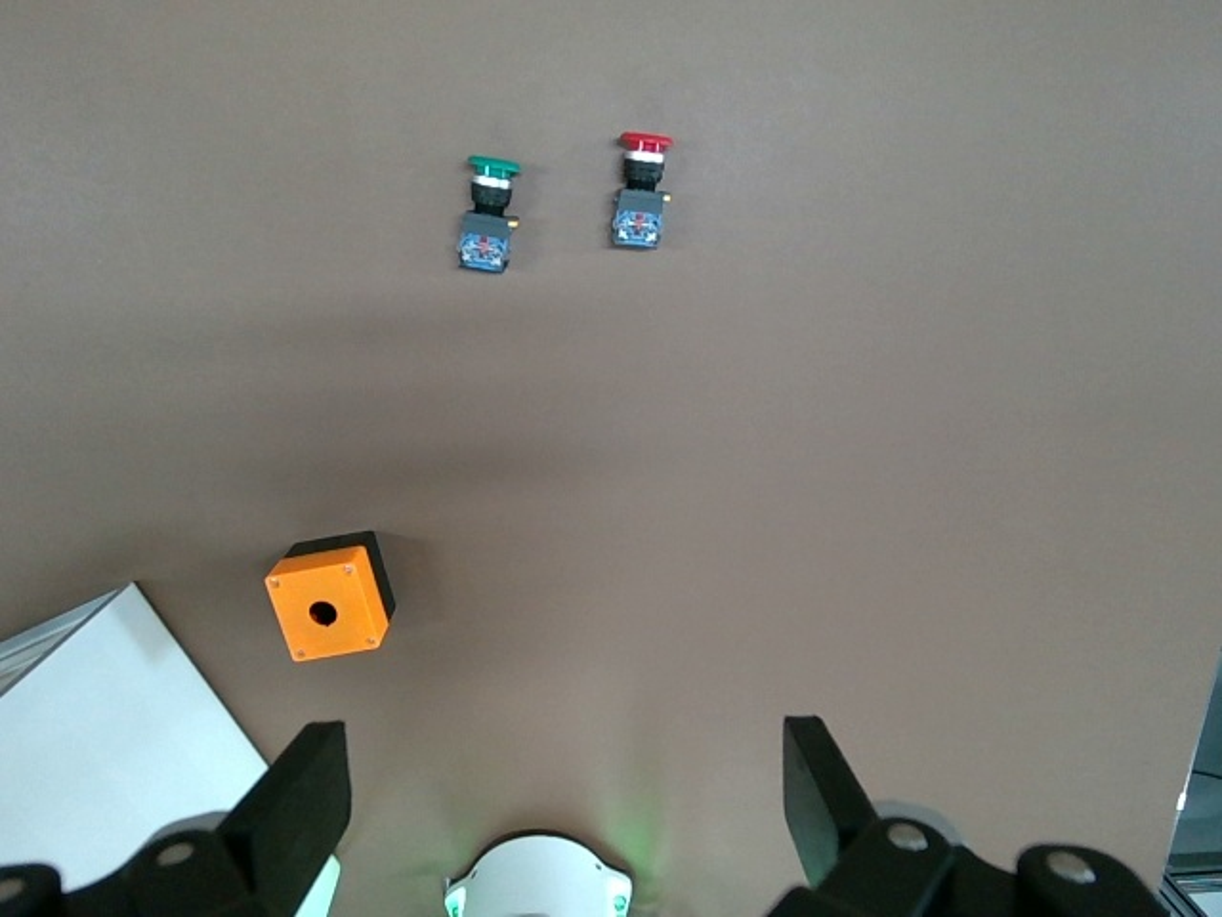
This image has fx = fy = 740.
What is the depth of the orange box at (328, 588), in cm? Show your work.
Real size ≈ 9.7 cm
Endpoints: (319, 539), (342, 653)
Apparent size = √((342 - 319)² + (653 - 539)²) = 116 px
Distance = focal length × real size / apparent size = 740 × 9.7 / 116 = 61.9 cm
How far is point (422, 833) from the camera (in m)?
0.735
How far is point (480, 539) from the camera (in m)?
0.637
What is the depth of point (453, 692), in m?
0.684
